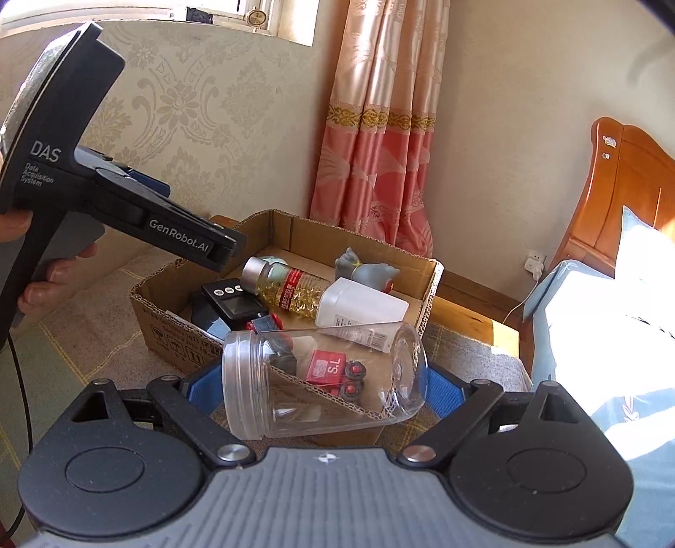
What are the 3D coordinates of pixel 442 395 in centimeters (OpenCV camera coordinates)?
(4.5, 4.1, 11.2)

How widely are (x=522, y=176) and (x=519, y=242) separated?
0.983 feet

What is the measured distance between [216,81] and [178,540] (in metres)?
0.573

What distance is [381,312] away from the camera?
304mm

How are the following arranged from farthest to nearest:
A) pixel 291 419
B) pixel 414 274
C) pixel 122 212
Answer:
pixel 414 274
pixel 122 212
pixel 291 419

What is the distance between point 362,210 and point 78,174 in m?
0.836

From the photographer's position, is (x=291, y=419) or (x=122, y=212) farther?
(x=122, y=212)

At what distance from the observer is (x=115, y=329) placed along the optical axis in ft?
1.005

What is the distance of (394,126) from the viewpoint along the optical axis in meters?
0.842

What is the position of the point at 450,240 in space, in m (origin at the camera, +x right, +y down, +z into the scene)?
(0.568, -0.227, 1.347)

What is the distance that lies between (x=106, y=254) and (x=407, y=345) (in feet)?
1.453

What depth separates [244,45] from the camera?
0.426 m

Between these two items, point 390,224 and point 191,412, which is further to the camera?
point 390,224

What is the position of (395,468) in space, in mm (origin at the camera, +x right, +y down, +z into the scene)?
(13, 34, 53)

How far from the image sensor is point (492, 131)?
103.1 centimetres

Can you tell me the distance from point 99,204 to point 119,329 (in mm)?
239

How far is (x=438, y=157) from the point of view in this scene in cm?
118.6

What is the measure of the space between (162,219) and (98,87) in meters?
0.084

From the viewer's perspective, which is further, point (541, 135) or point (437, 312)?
point (541, 135)

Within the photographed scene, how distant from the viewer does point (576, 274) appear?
850 millimetres

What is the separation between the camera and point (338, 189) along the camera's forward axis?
0.862 meters

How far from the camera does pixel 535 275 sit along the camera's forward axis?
118.9 centimetres

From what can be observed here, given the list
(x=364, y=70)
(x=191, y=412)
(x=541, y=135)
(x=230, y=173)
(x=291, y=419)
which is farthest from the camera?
(x=541, y=135)
